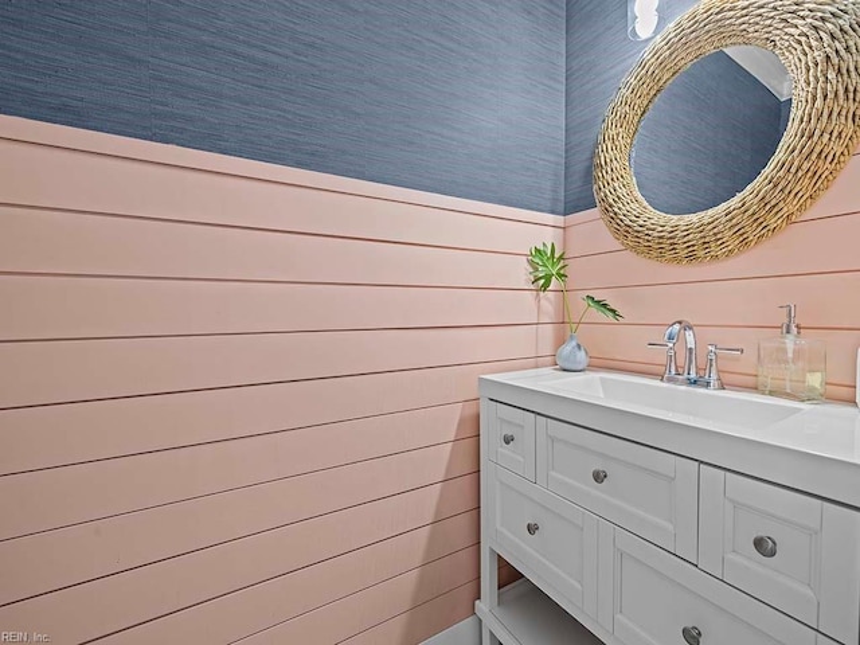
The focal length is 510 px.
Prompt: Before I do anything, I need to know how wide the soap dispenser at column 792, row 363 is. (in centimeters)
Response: 11.8 cm

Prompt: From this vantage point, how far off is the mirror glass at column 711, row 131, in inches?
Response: 40.5 in

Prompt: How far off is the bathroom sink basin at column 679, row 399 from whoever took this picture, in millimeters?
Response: 984 mm

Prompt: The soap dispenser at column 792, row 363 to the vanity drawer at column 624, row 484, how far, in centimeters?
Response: 37.0 cm

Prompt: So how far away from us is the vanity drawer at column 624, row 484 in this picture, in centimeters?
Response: 81.3 cm

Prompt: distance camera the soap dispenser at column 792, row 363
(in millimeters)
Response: 879 mm

